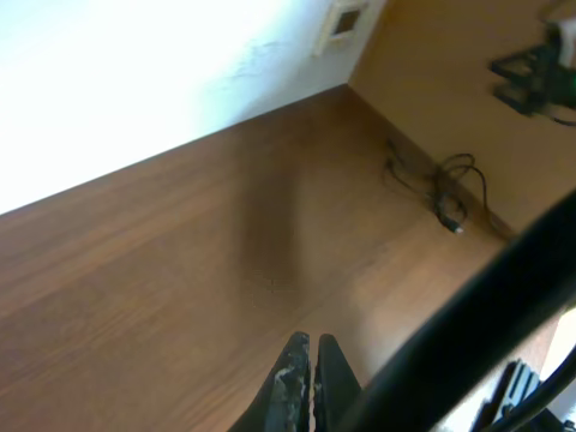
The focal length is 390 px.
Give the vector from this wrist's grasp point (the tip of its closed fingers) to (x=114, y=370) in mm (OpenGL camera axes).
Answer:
(-232, -167, -429)

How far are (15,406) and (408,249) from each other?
678 millimetres

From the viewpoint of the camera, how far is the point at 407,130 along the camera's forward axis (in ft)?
3.480

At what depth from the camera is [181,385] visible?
534 mm

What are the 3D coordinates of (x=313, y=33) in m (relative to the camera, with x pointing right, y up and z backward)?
(0.056, 0.388, -0.821)

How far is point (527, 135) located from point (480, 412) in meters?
0.607

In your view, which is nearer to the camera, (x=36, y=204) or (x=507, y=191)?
(x=36, y=204)

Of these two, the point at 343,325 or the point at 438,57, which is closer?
the point at 343,325

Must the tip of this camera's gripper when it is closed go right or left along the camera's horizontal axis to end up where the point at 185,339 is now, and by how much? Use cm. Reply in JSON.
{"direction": "left", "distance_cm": 15.3}

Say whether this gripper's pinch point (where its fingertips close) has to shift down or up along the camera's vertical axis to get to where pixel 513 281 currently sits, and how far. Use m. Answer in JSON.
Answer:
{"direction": "up", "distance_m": 0.025}

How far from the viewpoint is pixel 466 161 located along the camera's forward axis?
977 millimetres

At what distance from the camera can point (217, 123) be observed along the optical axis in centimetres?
82.2

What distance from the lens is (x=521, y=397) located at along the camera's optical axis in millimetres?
656

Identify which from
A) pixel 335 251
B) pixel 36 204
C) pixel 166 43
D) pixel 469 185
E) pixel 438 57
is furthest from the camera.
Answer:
pixel 469 185

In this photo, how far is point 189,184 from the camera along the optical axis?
73.9cm

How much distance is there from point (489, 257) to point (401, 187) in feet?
0.852

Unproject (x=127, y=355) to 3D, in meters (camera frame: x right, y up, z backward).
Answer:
(-0.214, -0.188, -0.539)

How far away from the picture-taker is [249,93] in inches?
32.16

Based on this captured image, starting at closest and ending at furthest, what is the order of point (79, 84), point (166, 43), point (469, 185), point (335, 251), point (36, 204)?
1. point (79, 84)
2. point (166, 43)
3. point (36, 204)
4. point (335, 251)
5. point (469, 185)

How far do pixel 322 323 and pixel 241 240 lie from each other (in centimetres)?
20.0

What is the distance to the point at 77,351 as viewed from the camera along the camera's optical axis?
0.525 meters

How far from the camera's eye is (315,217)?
783 millimetres

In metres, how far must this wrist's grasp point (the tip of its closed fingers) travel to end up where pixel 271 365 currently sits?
0.525

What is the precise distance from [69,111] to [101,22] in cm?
13.3

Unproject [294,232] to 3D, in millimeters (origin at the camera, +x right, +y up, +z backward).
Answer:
(14, -31, -746)

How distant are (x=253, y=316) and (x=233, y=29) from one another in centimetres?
47.0

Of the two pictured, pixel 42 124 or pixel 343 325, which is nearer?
pixel 42 124
